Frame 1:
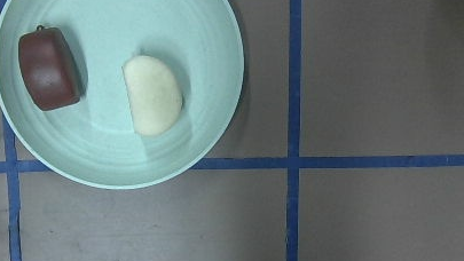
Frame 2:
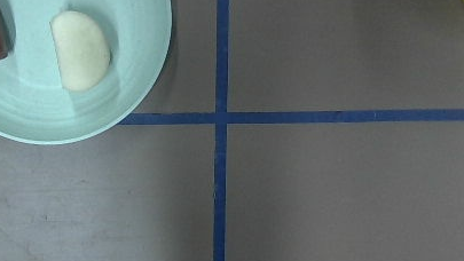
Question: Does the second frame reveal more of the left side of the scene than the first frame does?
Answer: No.

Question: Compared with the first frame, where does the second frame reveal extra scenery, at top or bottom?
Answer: Bottom.

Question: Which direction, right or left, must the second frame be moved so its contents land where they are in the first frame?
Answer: Right.

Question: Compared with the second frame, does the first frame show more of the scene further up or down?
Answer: Up.

